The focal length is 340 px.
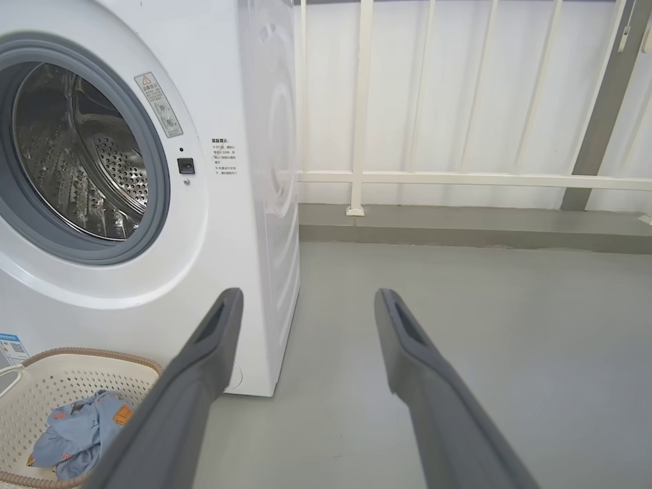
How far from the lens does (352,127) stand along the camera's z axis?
4.087 ft

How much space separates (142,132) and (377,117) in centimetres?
97.9

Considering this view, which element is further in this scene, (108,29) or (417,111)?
(417,111)

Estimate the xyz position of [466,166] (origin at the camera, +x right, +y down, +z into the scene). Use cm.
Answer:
(50.3, -28.3, 125.6)

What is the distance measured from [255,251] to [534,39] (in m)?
1.19

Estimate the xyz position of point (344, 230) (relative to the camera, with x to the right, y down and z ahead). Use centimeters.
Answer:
(6.6, -5.1, 125.4)

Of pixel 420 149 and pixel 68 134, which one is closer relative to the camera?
pixel 68 134

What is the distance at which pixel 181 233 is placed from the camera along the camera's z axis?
48.4 cm

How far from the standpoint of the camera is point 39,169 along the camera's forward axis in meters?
0.55

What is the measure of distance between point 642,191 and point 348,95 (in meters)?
1.12

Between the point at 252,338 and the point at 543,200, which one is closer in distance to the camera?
the point at 252,338

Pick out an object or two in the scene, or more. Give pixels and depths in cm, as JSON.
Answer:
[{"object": "white railing", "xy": [474, 179], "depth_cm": 125.1}, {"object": "white washing machine", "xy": [223, 258], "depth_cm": 47.8}, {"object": "cream basket", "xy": [7, 408], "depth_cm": 48.5}, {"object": "light blue clothes", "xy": [73, 428], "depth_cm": 44.5}]

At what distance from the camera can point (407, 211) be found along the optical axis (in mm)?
1392

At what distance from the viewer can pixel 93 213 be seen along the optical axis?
0.62 metres

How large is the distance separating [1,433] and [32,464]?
0.08 meters

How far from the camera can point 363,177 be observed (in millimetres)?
1267

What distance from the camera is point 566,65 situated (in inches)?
44.35

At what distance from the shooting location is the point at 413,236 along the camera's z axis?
4.188 feet
